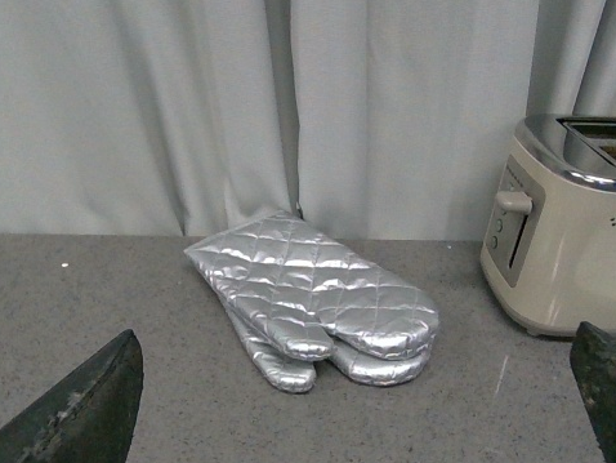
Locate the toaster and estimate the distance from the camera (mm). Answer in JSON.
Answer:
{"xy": [599, 240], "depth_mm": 453}

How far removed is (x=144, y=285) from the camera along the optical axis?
23.04 inches

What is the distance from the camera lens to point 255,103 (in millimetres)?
582

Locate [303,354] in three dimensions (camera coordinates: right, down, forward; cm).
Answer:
(-0.4, 10.6, 44.0)

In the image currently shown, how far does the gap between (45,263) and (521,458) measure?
551 mm

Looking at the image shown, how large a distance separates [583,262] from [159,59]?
47.8 cm

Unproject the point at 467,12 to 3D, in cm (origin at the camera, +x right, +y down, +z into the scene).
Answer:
(16.3, -22.5, 53.5)

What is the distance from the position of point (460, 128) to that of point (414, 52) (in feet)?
0.340

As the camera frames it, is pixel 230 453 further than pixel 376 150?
No

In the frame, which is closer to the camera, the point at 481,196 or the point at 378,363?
the point at 378,363

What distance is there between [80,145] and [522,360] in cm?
54.5

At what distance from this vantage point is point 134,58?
0.569 metres

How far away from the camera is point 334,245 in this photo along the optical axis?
598 mm

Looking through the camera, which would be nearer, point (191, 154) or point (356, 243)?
point (191, 154)

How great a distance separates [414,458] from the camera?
0.400 m

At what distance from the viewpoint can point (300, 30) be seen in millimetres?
532

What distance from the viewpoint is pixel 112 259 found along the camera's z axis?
0.627 meters

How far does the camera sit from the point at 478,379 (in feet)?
1.558
